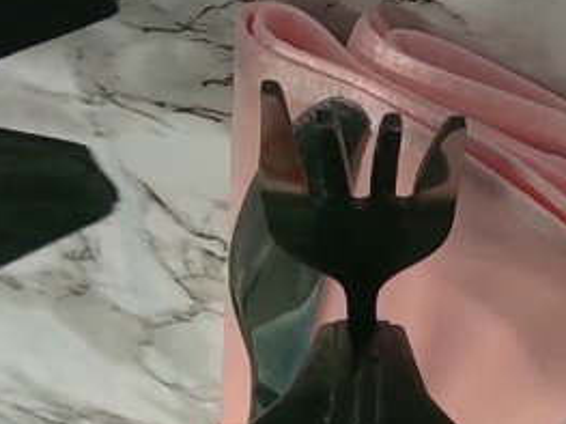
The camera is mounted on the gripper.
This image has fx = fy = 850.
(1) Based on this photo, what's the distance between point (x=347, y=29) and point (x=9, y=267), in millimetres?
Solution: 176 millimetres
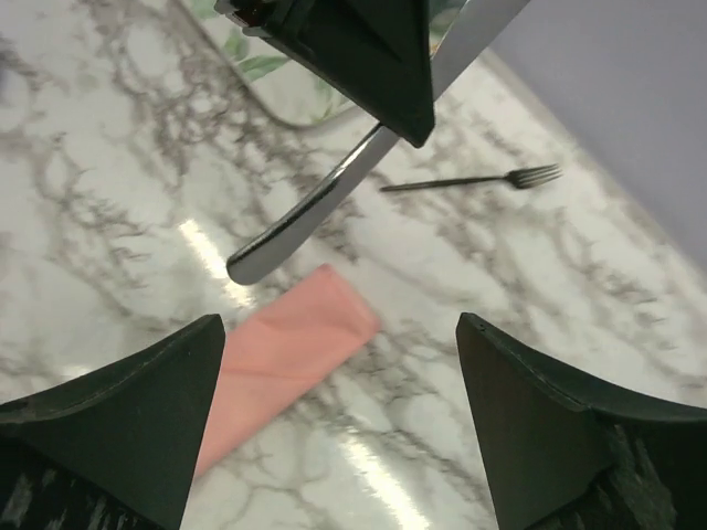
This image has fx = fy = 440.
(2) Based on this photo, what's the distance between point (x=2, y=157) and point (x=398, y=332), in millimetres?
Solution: 437 millimetres
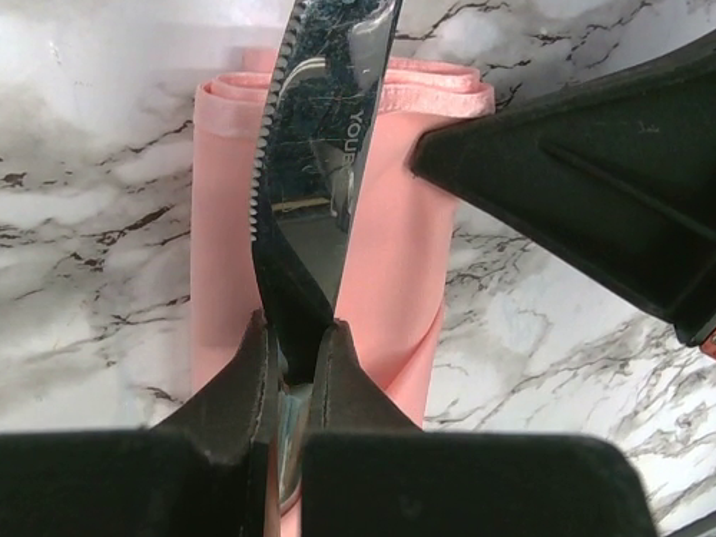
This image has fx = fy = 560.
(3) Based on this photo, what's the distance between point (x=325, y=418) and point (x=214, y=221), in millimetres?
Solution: 74 millimetres
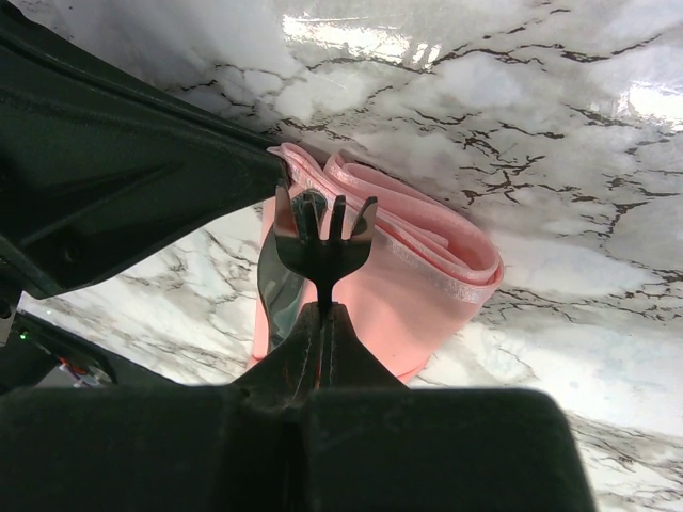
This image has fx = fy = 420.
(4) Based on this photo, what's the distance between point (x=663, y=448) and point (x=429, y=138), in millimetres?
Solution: 175 millimetres
